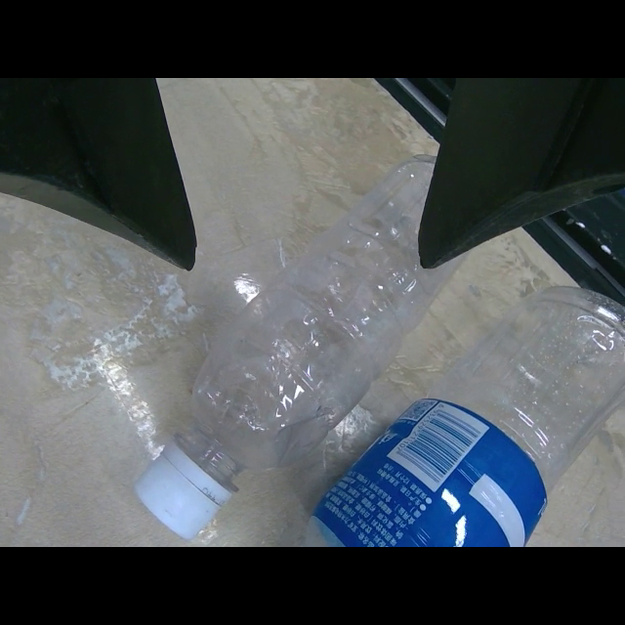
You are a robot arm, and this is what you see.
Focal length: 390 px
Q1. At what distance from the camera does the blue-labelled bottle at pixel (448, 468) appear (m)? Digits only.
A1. 0.133

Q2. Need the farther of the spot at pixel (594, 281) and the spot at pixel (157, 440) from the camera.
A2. spot at pixel (594, 281)

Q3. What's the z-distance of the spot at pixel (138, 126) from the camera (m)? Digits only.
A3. 0.097

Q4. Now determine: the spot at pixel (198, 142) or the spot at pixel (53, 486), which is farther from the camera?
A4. spot at pixel (198, 142)

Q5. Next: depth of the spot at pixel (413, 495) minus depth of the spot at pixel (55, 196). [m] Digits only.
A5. 0.051

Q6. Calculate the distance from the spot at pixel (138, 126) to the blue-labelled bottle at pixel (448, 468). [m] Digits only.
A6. 0.143

